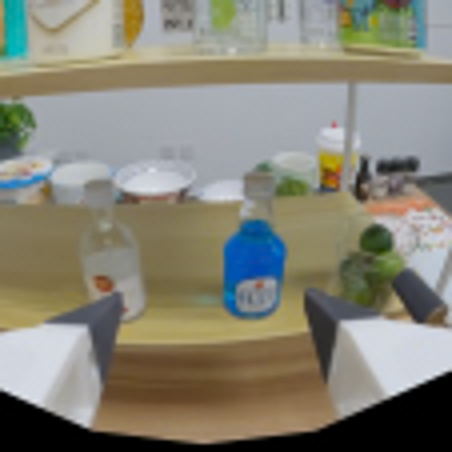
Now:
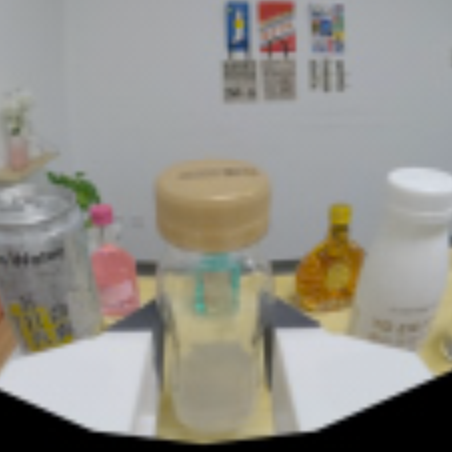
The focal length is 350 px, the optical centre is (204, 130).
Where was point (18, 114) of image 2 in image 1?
out of view
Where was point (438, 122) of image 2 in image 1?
hidden
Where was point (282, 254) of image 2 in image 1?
hidden
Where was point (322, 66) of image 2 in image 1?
out of view
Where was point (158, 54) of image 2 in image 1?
out of view
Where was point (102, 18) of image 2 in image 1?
out of view
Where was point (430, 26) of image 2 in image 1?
out of view
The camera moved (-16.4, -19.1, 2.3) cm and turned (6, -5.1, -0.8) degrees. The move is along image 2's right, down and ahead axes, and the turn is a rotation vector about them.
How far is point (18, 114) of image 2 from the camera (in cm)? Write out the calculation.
Match in image 1: out of view, so can't triangulate
Depth ≈ 123.7 cm
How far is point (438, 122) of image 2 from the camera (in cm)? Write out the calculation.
Match in image 1: hidden, so can't triangulate
Depth ≈ 192.0 cm
